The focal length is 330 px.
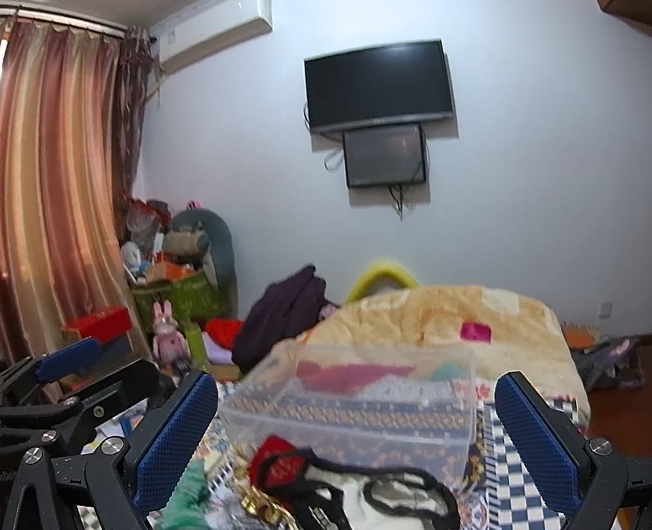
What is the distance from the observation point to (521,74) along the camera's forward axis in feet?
4.174

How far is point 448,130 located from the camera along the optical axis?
4.828 feet

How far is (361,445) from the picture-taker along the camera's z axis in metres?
0.261

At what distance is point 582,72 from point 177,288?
2.440m

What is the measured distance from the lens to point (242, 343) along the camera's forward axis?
101.5 centimetres

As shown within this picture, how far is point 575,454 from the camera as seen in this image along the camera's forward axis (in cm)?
5.5

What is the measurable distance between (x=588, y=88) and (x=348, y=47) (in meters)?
1.324

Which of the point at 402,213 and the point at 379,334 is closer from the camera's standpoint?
the point at 379,334

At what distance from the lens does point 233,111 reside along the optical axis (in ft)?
5.960

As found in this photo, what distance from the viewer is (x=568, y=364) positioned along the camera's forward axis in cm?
60.8

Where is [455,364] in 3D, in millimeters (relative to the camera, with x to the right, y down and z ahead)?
(156, 121, 370)

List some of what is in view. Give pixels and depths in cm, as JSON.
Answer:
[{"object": "patterned bedspread", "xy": [520, 481], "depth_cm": 22.5}]

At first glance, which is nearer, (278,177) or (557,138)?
(557,138)

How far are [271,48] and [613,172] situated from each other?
203.9 cm

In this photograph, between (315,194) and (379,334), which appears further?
(315,194)

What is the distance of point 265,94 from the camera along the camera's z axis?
1.732 metres

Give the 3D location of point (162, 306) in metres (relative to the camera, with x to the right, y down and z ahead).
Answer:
(-0.643, 0.155, 1.187)

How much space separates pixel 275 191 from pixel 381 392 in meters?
1.578
